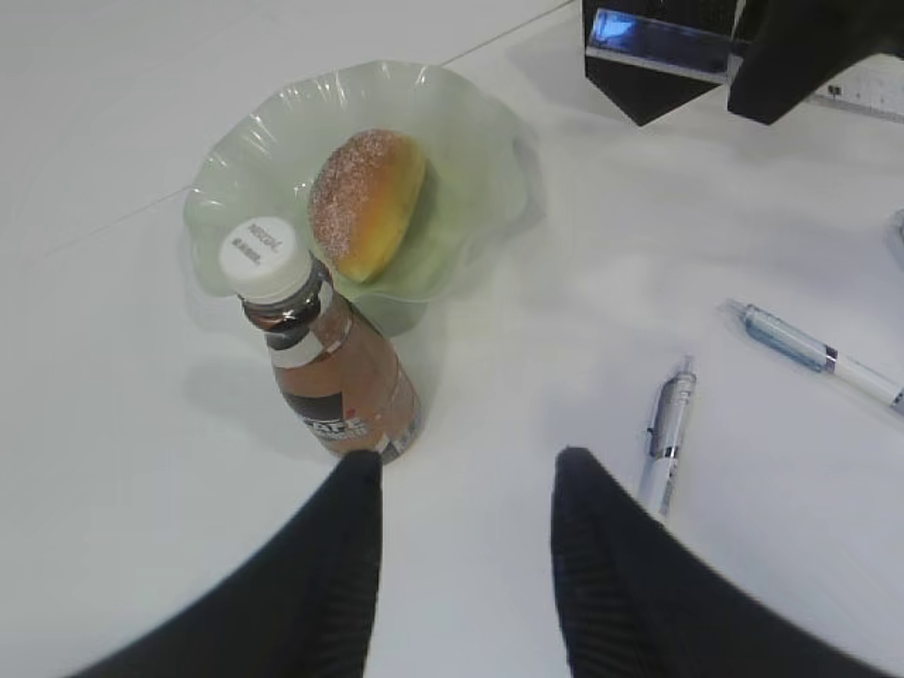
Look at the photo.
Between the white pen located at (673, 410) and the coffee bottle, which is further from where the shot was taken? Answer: The white pen is more distant.
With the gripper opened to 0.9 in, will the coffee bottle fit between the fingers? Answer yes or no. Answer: no
